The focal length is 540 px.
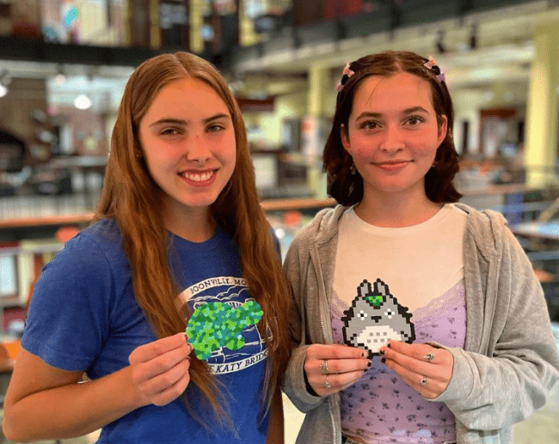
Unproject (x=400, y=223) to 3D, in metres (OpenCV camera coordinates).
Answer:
(0.30, 0.00, 1.36)

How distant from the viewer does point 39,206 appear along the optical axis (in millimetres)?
12297

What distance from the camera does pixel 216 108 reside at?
118 cm

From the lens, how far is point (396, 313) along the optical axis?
1229mm

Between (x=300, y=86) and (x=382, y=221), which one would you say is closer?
(x=382, y=221)

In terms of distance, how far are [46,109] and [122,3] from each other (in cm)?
398

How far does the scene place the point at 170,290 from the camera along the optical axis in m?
1.14

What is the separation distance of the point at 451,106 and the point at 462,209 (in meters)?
0.27

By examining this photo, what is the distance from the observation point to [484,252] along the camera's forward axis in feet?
4.16

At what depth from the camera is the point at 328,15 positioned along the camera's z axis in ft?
41.9

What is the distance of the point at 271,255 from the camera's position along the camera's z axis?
133 centimetres

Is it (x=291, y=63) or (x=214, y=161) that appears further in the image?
(x=291, y=63)

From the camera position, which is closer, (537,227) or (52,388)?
(52,388)

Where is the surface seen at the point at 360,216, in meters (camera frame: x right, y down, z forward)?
(0.21, -0.01, 1.42)

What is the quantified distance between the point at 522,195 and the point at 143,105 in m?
8.16

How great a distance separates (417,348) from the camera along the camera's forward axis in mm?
1120

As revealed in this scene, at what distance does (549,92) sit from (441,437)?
1042 centimetres

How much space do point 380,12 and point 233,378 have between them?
9884mm

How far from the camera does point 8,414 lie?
1097 mm

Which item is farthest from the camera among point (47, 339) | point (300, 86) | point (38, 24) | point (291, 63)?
point (300, 86)

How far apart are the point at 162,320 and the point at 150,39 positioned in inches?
535

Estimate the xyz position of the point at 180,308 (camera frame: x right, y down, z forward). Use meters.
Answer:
(-0.21, 0.19, 1.15)

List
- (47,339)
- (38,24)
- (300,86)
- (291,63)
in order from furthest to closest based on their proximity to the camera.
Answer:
(300,86)
(291,63)
(38,24)
(47,339)
